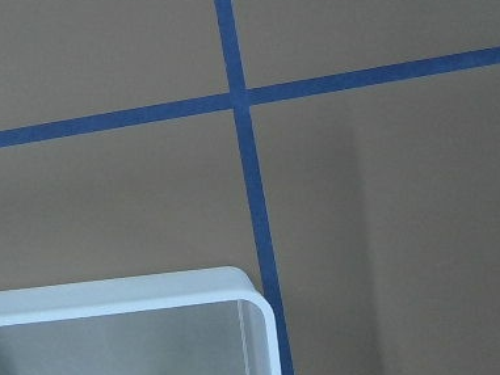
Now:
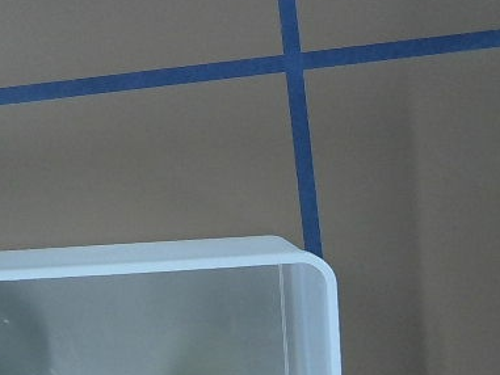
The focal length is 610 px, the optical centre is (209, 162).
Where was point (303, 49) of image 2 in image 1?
[248, 86]
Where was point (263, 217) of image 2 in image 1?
[219, 249]
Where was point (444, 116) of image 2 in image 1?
[387, 143]
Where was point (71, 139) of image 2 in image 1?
[30, 183]
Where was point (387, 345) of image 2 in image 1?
[346, 368]
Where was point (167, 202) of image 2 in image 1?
[125, 240]
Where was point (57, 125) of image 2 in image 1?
[16, 170]
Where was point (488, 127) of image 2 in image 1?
[430, 152]
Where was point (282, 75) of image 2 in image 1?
[230, 112]
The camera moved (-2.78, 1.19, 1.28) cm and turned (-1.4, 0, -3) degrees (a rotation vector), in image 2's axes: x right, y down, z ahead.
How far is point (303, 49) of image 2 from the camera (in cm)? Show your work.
Match in image 1: (248, 86)
Lens distortion: small
Corrected for the turn = (248, 86) rotated by (1.4, 0, 3) degrees = (252, 73)
Disparity in x = 252 - 303 = -51 px
Pixels from centre = 252 - 209 = 43 px
Depth = (focal length · move right - pixels from centre · move ahead) / disparity = (610 · (-2.78) - 43 · 1.28) / (-51) = (-1695.8 - 55.04) / (-51) = -1750.84 / (-51) = 34.3 cm
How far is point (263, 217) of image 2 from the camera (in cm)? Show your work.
Match in image 1: (219, 249)
Lens distortion: small
Corrected for the turn = (219, 249) rotated by (1.4, 0, 3) degrees = (215, 234)
Disparity in x = 215 - 263 = -48 px
Pixels from centre = 215 - 209 = 6 px
Depth = (focal length · move right - pixels from centre · move ahead) / disparity = (610 · (-2.78) - 6 · 1.28) / (-48) = (-1695.8 - 7.68) / (-48) = -1703.48 / (-48) = 35.5 cm
